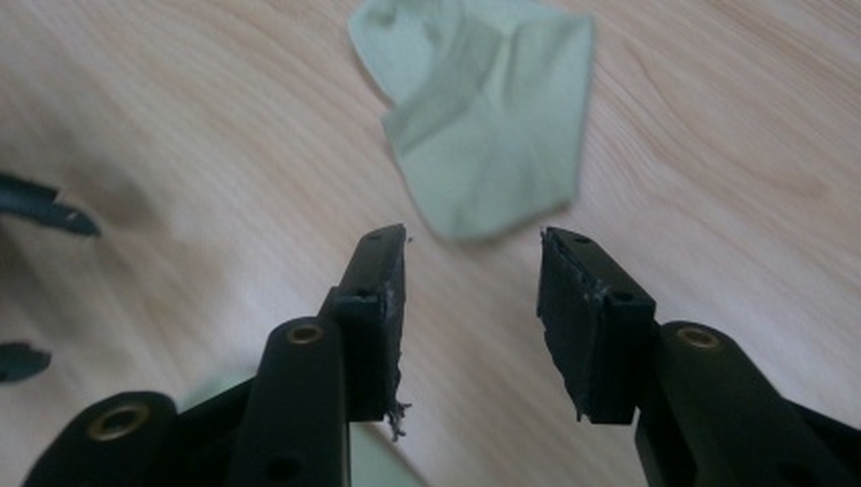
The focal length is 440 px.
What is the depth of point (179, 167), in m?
0.198
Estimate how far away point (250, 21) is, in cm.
21.3
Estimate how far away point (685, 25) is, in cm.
19.3
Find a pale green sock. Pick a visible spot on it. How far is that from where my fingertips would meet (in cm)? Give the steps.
Where the fingertips would meet: at (464, 268), depth ≈ 11.2 cm
Pale green sock: at (480, 63), depth ≈ 19.6 cm
Ahead = object depth − fingertip depth = 19.6 − 11.2 = 8.4 cm
Right of the fingertips ≈ 1.4 cm
Down from the fingertips ≈ -8.6 cm
Distance = √(ahead² + right² + down²) = √(8.4² + 1.4² + (-8.6)²) = 12.1 cm
